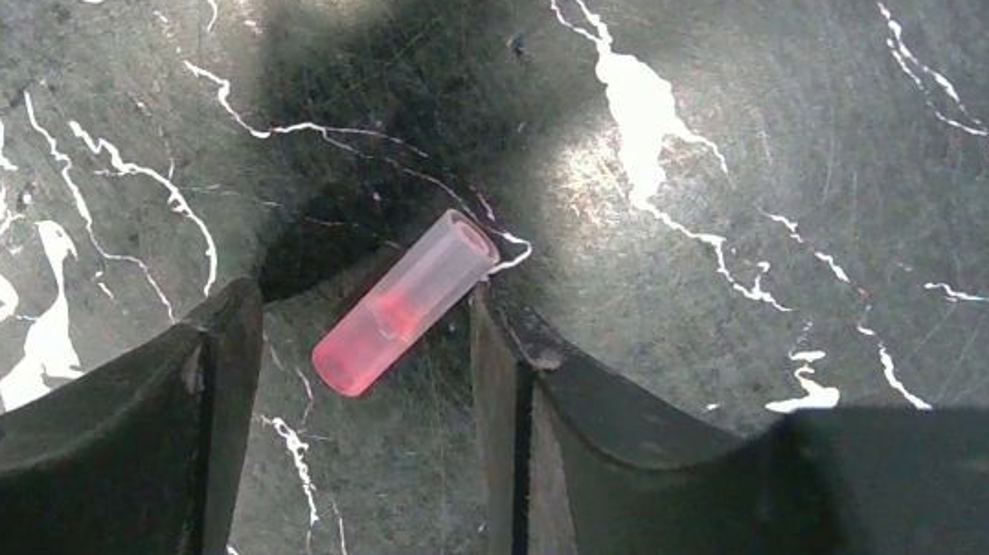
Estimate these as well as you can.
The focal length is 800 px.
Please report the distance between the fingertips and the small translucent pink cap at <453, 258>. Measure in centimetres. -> 1.9 cm
